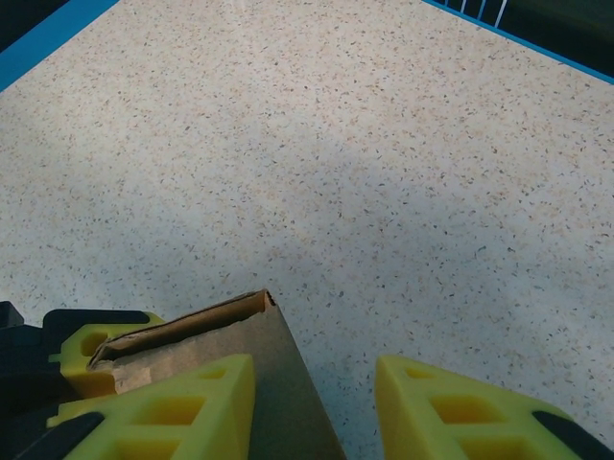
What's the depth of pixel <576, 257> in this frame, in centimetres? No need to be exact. Around 25 cm.
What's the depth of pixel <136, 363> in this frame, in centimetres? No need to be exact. Around 11 cm.
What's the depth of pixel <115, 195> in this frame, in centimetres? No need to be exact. Around 33 cm.
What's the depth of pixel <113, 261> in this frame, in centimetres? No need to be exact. Around 31 cm.
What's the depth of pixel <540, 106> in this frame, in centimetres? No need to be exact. Around 30 cm.
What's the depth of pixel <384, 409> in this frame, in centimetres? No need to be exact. Around 8 cm.
